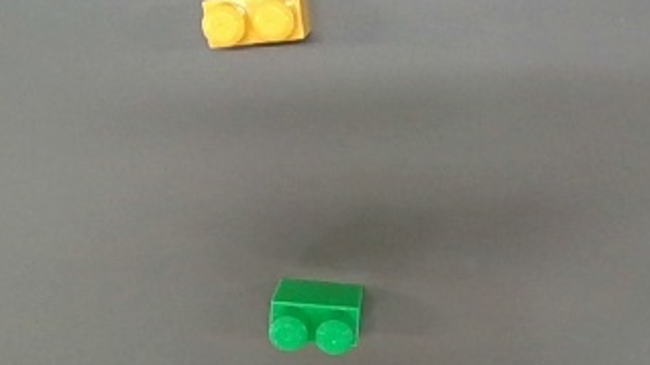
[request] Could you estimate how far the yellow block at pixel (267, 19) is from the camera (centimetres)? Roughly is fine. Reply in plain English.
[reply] It's about 51 cm away.
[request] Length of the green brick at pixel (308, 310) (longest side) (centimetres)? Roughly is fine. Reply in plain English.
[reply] I'd guess 6 cm.
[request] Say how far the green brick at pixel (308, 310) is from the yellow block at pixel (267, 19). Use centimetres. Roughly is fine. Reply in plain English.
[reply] I get 20 cm.
